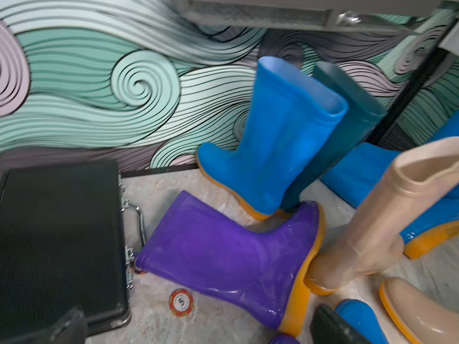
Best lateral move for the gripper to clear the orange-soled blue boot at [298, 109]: left.
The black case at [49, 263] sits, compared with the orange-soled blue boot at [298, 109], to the left in the photo.
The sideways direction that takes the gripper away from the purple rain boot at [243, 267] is left.
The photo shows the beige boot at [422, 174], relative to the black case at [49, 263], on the right.
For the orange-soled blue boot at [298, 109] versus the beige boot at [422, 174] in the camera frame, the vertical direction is up.
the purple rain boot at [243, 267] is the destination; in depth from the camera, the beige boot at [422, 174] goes farther
